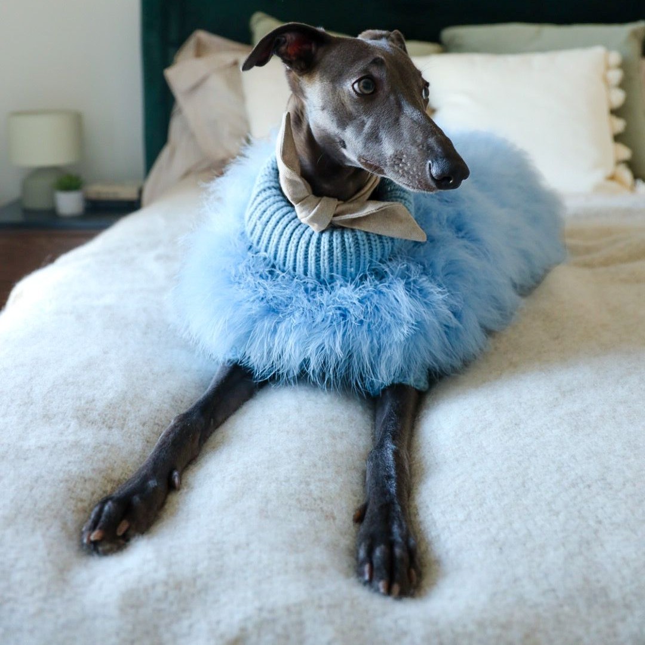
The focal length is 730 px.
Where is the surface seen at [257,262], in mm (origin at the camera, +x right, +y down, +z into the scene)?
(-112, -103, 1265)

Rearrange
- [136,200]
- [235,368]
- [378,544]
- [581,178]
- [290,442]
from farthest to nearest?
[136,200] > [581,178] > [235,368] > [290,442] > [378,544]

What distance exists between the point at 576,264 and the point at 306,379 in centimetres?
81

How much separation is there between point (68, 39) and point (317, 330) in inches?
84.0

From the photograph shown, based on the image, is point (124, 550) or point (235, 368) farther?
point (235, 368)

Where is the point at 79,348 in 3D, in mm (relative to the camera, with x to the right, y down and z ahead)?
(-421, 45, 1271)

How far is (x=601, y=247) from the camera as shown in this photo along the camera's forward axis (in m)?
1.79

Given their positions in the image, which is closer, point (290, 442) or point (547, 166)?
point (290, 442)

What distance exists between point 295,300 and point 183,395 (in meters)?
0.24

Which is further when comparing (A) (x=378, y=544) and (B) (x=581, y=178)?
(B) (x=581, y=178)

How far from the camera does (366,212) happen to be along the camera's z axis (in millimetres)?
1192

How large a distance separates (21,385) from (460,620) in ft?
2.49

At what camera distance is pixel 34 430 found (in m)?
1.01

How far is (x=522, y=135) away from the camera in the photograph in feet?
7.43

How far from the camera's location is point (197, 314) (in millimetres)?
1275

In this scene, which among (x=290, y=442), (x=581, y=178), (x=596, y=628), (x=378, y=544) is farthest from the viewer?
(x=581, y=178)

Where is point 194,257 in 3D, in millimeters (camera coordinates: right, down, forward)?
(-236, -120, 1357)

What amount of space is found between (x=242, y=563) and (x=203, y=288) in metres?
0.62

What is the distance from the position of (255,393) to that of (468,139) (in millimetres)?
814

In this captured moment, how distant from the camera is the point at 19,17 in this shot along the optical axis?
2.68 meters

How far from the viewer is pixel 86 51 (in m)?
2.79

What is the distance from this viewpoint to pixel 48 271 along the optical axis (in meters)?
1.70

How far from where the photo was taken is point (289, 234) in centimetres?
123
